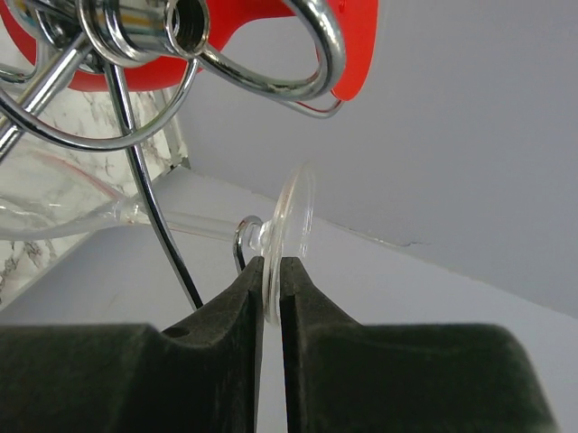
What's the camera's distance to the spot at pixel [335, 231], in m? 0.554 meters
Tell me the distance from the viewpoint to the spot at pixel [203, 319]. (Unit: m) 0.082 meters
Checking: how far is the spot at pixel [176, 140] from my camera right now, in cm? 58.6 centimeters
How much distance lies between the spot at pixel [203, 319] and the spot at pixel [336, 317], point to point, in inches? 1.2 inches
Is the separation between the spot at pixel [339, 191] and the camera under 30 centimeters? Nope
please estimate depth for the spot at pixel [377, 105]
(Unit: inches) 15.8 inches
